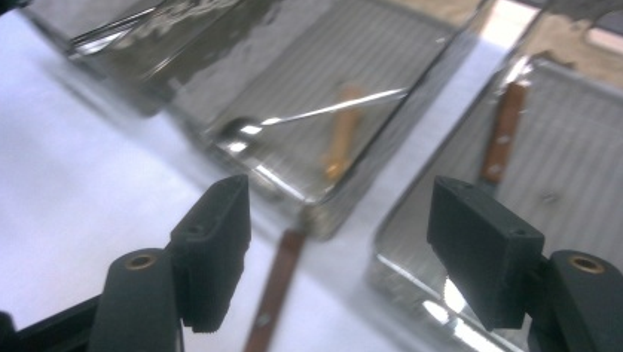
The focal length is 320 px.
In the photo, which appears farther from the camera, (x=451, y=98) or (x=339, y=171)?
(x=451, y=98)

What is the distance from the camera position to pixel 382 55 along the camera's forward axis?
31.1 cm

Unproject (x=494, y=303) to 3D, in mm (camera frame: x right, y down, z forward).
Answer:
(41, 28, 71)

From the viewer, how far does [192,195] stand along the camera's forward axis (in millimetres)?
257

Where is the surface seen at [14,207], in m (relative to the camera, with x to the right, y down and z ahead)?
(-0.245, 0.026, 0.263)

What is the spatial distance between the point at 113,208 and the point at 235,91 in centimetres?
14.3

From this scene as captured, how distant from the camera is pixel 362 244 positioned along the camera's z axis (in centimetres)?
23.0

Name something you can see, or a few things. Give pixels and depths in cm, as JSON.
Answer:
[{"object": "brown-handled utensil", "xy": [500, 137], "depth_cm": 25.3}]

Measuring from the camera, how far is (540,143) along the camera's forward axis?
10.11 inches

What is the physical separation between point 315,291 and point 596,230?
19.9 cm

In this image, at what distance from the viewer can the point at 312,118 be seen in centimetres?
28.1

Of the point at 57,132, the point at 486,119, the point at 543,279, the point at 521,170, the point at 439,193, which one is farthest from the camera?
the point at 57,132

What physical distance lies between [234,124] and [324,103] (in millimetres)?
82

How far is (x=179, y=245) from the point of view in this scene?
0.219 feet

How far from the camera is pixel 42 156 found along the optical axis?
0.934ft

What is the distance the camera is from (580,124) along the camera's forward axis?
0.263 m

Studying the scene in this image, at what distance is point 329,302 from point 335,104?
164 mm

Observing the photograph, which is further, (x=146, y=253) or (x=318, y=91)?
(x=318, y=91)
